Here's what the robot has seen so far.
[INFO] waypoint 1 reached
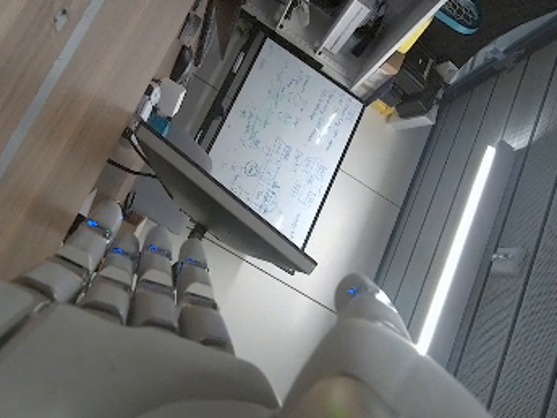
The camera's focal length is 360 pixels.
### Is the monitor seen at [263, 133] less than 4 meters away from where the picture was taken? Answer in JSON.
{"answer": true}

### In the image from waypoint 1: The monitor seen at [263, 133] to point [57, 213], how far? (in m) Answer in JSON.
{"answer_m": 1.48}

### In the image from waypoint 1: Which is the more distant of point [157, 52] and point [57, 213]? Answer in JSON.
{"answer": "point [157, 52]"}

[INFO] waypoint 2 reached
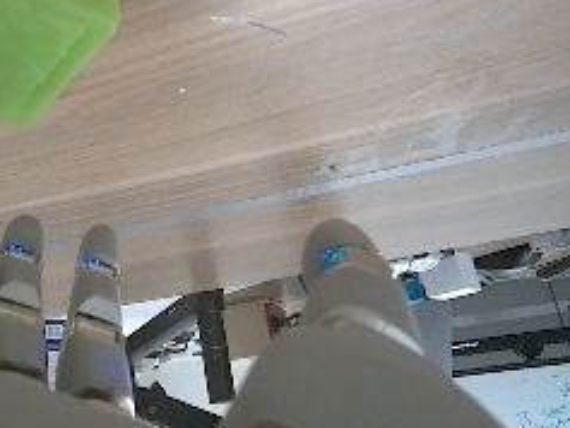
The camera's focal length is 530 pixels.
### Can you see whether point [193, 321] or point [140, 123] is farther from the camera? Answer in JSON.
{"answer": "point [193, 321]"}

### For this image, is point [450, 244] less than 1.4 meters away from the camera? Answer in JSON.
{"answer": true}

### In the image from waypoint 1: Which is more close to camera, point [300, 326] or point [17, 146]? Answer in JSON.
{"answer": "point [17, 146]"}

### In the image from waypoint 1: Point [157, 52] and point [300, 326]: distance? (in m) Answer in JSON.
{"answer_m": 2.05}

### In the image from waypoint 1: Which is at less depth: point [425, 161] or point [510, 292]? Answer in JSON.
{"answer": "point [510, 292]"}

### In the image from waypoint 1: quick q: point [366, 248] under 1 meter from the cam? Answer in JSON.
{"answer": false}

